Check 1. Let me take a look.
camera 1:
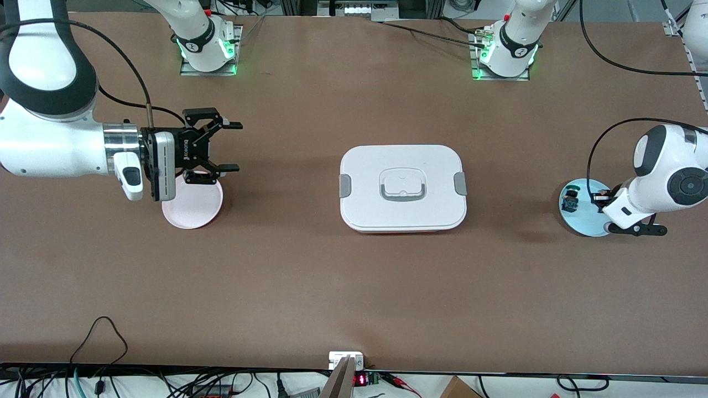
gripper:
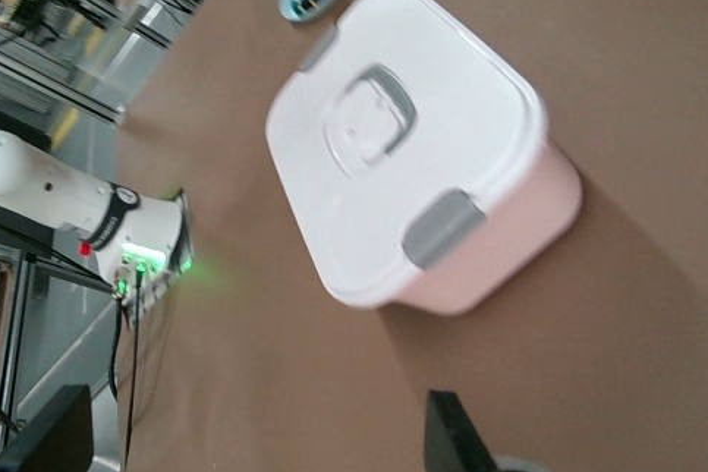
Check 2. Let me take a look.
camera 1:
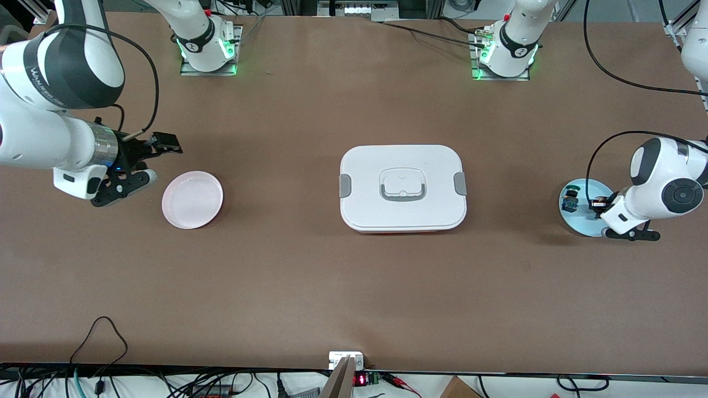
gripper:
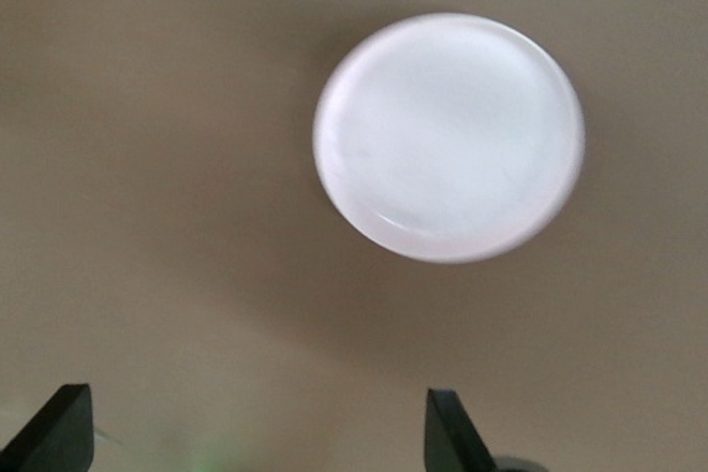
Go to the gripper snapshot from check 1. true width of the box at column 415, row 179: 236 mm.
